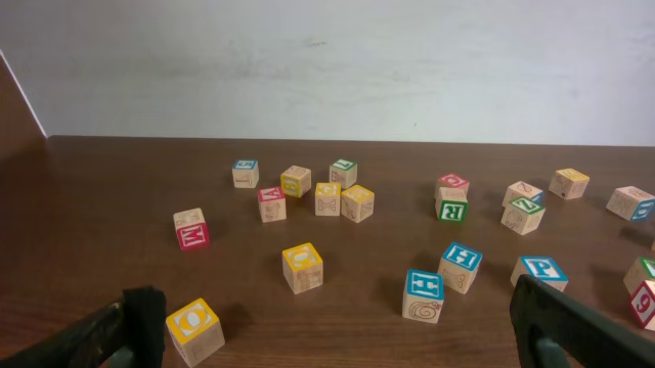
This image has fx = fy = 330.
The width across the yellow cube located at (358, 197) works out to 3.9 cm.
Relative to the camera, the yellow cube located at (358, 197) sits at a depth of 39.8 cm.
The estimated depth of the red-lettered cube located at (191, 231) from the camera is 35.5 cm.
